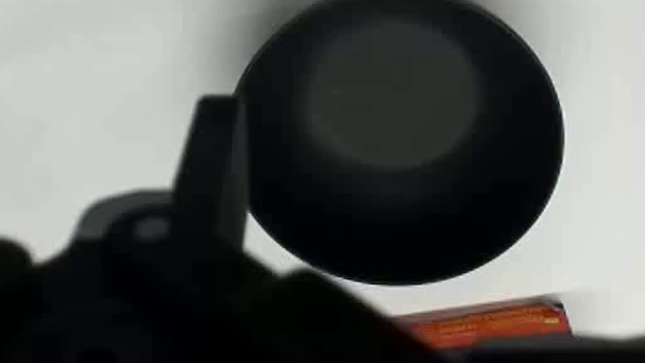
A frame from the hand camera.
Measured from the camera, the spot at (432, 5) is 46.0 cm away.
The estimated depth of the spot at (635, 156) from the camera is 52.2 cm.
The Euclidean distance from the spot at (527, 29) to the spot at (293, 150) measures 14.6 cm.
In camera coordinates, the spot at (211, 61) has a depth of 51.7 cm.
The distance separating the spot at (281, 142) and the spot at (211, 61) is roughly 6.2 cm.
The Euclidean distance from the spot at (635, 156) to the spot at (432, 5) measures 15.8 cm.
